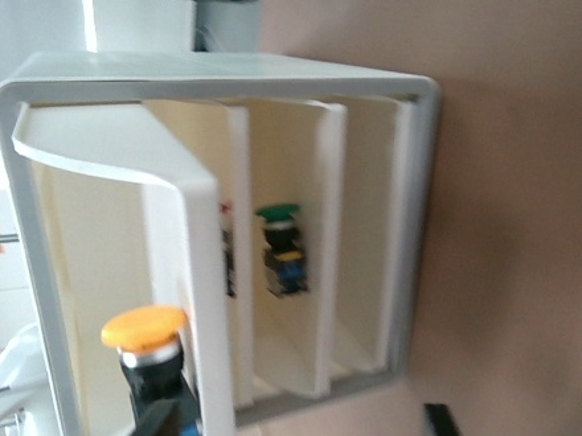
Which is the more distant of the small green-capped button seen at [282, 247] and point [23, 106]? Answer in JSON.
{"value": "small green-capped button seen at [282, 247]"}
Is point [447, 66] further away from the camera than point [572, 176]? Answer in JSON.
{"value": true}
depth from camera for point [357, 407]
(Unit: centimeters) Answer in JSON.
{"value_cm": 57.4}
